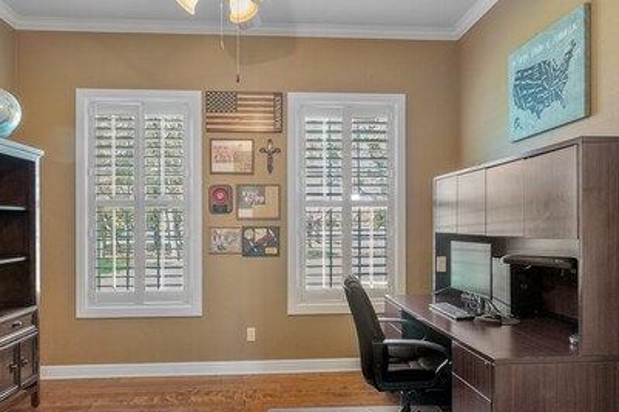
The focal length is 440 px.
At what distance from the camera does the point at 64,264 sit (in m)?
3.71

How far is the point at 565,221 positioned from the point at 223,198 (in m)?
2.68

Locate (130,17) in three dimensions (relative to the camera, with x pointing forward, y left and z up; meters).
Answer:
(3.77, 1.52, 1.58)

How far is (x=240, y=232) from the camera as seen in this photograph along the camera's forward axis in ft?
12.7

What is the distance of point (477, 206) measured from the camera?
2.80 meters

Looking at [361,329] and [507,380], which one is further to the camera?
[361,329]

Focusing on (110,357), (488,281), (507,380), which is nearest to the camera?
(507,380)

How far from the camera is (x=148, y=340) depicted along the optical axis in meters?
3.74

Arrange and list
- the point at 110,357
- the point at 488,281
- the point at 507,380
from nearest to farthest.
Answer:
the point at 507,380, the point at 488,281, the point at 110,357

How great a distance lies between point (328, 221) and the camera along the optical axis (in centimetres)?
397

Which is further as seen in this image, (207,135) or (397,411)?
(207,135)

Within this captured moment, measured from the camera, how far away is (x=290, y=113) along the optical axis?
3955 millimetres

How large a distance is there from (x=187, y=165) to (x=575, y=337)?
3.08 m

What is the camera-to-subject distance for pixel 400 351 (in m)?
2.64

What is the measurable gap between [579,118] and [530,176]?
1.95 ft

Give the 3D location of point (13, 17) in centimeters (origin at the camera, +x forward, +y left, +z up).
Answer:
(371, 249, 157)

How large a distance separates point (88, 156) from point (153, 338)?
168cm

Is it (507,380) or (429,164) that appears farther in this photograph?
(429,164)

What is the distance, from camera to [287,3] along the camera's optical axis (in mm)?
3578

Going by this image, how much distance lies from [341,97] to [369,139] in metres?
0.45

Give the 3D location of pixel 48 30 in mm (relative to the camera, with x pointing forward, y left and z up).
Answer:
(3801, 2242, 1500)

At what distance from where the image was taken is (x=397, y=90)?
410cm

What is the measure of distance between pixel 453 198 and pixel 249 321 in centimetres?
201
